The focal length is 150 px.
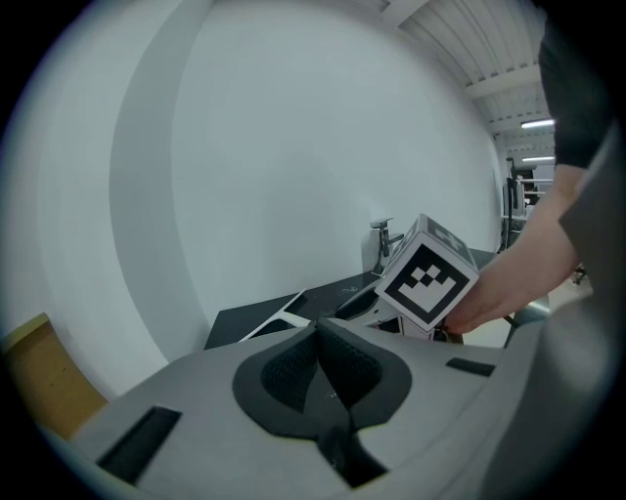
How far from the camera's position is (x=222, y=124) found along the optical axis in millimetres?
276

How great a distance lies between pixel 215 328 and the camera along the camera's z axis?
316 mm

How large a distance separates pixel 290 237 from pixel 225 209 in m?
0.184

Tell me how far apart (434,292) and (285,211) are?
13.92 inches

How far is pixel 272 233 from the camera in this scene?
0.377m

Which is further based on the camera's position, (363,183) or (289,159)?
(363,183)

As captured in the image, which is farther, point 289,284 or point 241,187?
point 289,284

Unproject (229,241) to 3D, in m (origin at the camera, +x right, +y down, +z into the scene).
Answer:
(-0.217, -0.020, 0.345)

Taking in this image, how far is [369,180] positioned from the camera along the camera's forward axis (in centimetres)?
42.2

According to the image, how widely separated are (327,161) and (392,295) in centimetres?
38.7

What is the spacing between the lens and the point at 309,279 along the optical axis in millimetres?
433

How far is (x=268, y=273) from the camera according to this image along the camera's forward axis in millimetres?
392

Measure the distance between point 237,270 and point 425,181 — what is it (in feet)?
2.484

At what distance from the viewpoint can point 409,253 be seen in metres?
0.109

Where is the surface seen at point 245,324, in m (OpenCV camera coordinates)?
(-0.173, 0.191, 0.330)

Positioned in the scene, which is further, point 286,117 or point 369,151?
point 369,151

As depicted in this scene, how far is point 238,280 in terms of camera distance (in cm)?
36.8

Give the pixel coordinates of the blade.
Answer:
(281, 313)
